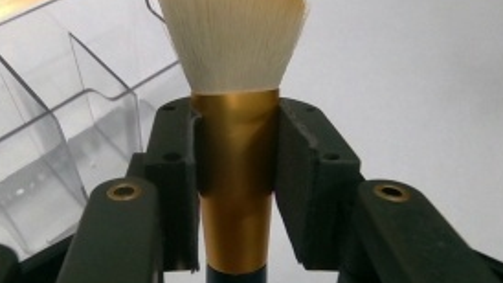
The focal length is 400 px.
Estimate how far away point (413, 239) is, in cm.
6.7
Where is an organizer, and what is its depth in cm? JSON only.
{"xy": [30, 101], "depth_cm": 18.1}
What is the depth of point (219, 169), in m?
0.105
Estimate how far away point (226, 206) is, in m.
0.106
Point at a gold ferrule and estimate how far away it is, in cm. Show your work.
Pixel: (237, 125)
Opposite edges: (234, 94), (243, 272)
Size in the image = sqrt((243 - 234)**2 + (272 - 94)**2) = 178 px
Physical size ~ 4.7 cm
Distance = focal length * physical size / size in the image = 400 * 4.7 / 178 = 10.6 cm
